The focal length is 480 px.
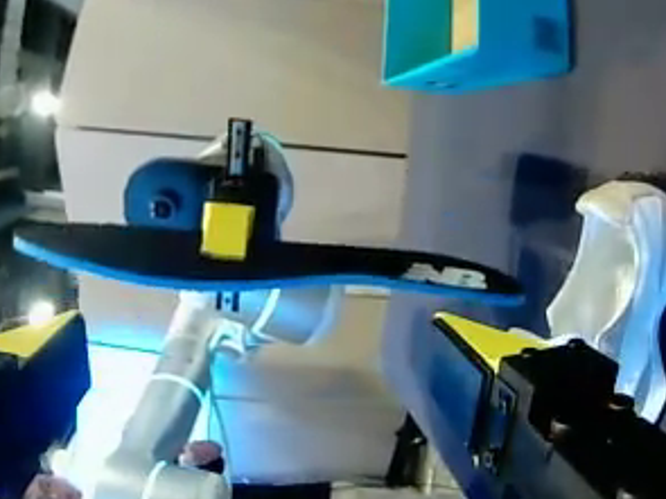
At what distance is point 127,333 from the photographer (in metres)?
2.129

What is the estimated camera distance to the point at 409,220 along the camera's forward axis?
1.077m

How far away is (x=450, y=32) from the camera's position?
82.7 centimetres

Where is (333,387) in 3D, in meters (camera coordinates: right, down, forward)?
(0.016, 0.726, 2.434)

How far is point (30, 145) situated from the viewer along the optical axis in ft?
17.442

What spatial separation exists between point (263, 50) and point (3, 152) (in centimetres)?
529.5

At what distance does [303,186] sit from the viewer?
1.869 meters

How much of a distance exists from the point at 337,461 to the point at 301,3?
242.0cm

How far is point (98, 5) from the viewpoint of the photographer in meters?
1.604

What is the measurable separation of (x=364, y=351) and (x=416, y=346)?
147.8 centimetres

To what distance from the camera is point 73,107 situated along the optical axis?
158.5 cm

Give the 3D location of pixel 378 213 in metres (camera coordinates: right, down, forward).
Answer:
(0.188, -0.146, 1.973)

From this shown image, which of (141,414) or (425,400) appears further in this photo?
(425,400)

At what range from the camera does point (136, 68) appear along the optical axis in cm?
164.2

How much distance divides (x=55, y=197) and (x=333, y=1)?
5423 millimetres

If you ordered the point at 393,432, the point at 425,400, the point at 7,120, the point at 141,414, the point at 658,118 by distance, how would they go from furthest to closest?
the point at 7,120
the point at 393,432
the point at 425,400
the point at 141,414
the point at 658,118

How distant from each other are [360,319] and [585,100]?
76.44 inches

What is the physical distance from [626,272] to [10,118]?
21.707 feet

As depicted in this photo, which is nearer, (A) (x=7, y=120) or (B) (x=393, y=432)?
(B) (x=393, y=432)

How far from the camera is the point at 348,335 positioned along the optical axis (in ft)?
7.766

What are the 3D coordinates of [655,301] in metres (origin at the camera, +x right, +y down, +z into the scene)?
(0.279, 0.060, 0.343)

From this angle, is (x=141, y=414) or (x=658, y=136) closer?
(x=658, y=136)

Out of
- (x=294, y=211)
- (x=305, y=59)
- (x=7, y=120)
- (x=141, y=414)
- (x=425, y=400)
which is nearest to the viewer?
(x=141, y=414)
